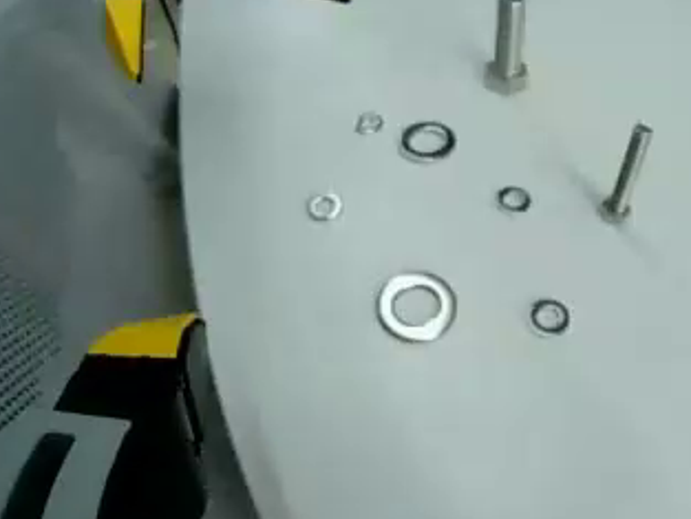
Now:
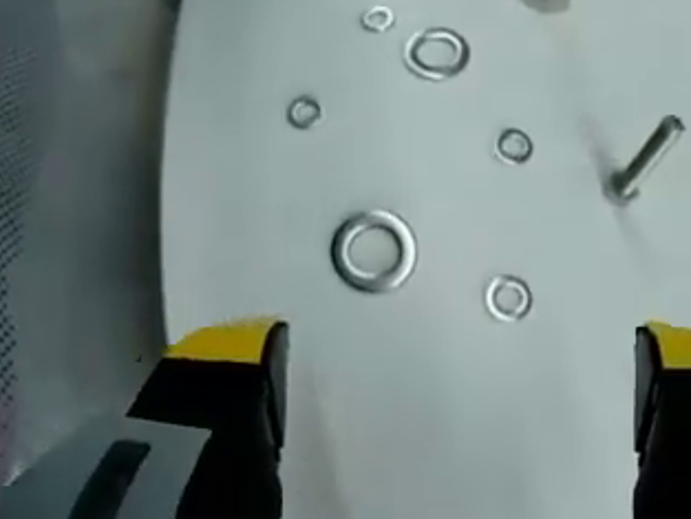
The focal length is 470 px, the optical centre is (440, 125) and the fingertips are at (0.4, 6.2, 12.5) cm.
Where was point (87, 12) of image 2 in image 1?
[92, 149]
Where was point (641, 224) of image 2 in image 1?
[640, 232]
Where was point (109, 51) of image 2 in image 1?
[117, 183]
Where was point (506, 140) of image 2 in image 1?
[505, 196]
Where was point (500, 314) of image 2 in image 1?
[543, 333]
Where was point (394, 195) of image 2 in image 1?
[421, 259]
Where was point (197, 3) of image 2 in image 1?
[195, 134]
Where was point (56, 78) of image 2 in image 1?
[70, 205]
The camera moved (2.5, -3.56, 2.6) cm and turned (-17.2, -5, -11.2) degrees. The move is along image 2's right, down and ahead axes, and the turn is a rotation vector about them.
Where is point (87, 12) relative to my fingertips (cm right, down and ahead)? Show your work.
Same point in image 1: (92, 149)
Lens distortion: too large to triangulate
Depth ≈ 20.9 cm
Right of the camera ≈ -20.4 cm
Down from the camera ≈ -6.5 cm
From the fingertips = (right, down, depth) - fingertips = (-20.4, -6.5, 20.9) - (0.4, 6.2, 12.5) = (-20.8, -12.7, 8.4) cm
Would closing now pinch that exact spot? no
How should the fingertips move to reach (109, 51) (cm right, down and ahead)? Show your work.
Same point in image 1: (117, 183)
Lens distortion: too large to triangulate
Depth ≈ 21.9 cm
Right of the camera ≈ -19.1 cm
Down from the camera ≈ -4.2 cm
From the fingertips = (right, down, depth) - fingertips = (-19.1, -4.2, 21.9) - (0.4, 6.2, 12.5) = (-19.5, -10.4, 9.4) cm
Would closing now pinch that exact spot? no
